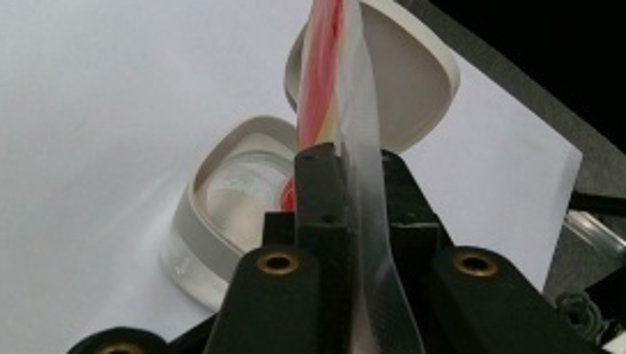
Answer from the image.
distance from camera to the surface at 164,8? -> 383 mm.
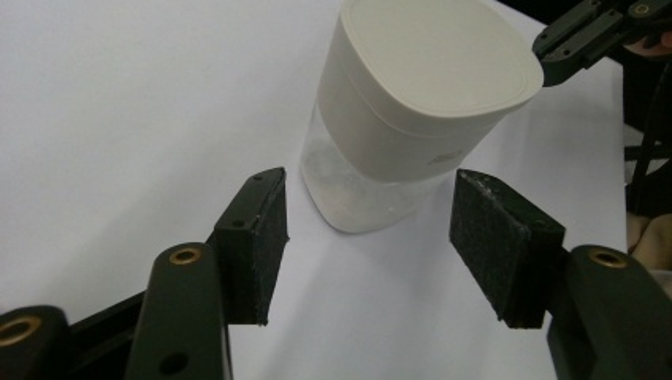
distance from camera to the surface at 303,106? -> 259 mm.
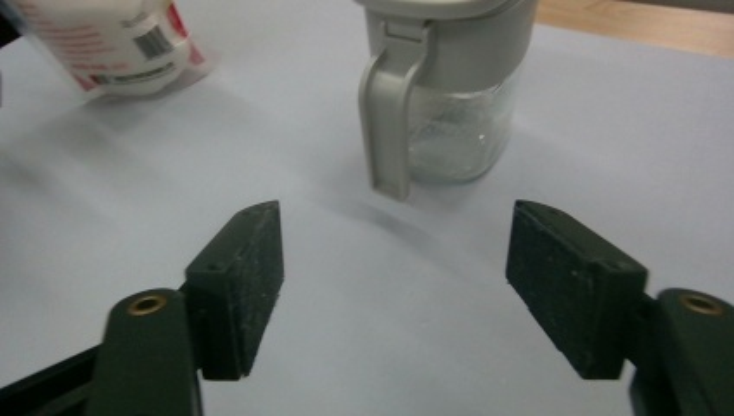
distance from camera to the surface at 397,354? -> 174 mm.
